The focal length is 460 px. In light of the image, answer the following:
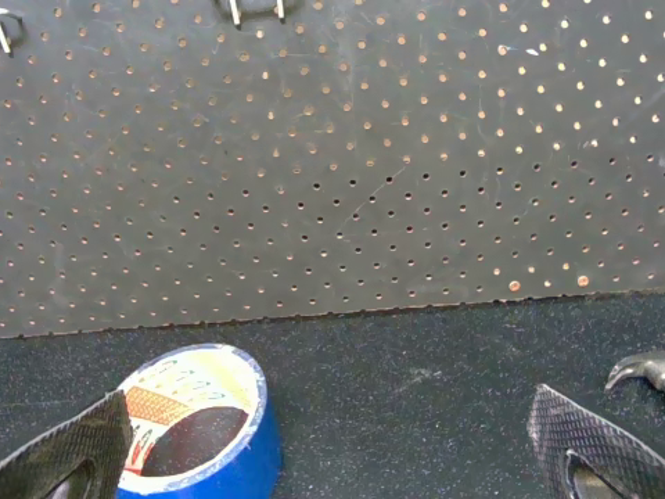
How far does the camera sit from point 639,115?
297 millimetres

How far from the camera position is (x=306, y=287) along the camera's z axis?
351 mm

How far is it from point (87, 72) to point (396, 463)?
12.25 inches

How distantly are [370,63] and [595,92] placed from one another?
0.146 metres

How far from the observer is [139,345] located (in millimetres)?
352

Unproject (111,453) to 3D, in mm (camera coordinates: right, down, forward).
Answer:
(-44, 40, 88)

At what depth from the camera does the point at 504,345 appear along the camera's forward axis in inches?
12.28

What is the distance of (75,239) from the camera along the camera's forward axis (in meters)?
0.344

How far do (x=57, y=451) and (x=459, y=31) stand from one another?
29.5 centimetres

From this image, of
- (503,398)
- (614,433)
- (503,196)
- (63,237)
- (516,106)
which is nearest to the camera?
(614,433)

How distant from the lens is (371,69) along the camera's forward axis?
0.292m

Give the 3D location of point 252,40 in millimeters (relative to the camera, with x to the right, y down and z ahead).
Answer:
(-51, -133, 289)

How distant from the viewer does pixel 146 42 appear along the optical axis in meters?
0.292

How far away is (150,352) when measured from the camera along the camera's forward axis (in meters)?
0.344

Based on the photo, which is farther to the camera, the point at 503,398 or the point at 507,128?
the point at 507,128

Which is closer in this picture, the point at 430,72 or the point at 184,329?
the point at 430,72

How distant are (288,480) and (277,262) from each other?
0.506 ft
